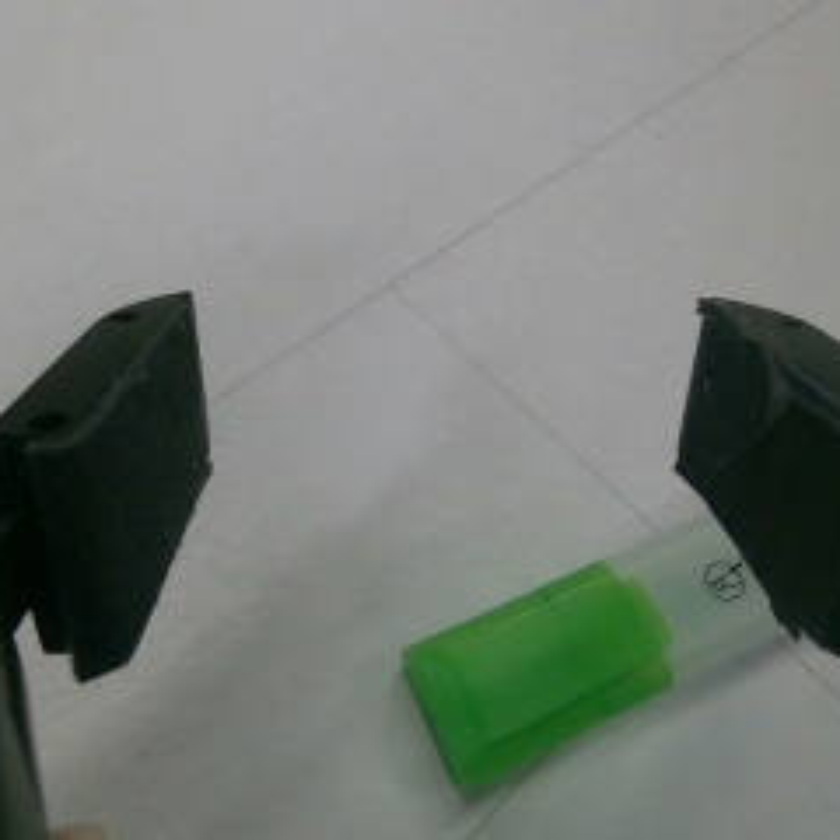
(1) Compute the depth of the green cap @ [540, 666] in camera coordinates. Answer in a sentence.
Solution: Along the camera's viewing axis, the green cap @ [540, 666] is 12.7cm out.
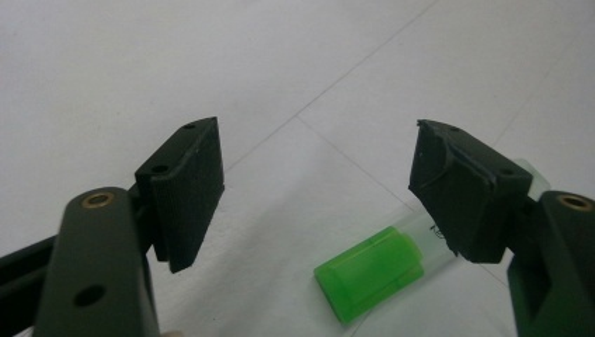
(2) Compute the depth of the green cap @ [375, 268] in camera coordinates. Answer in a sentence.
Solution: Along the camera's viewing axis, the green cap @ [375, 268] is 12.6cm out.
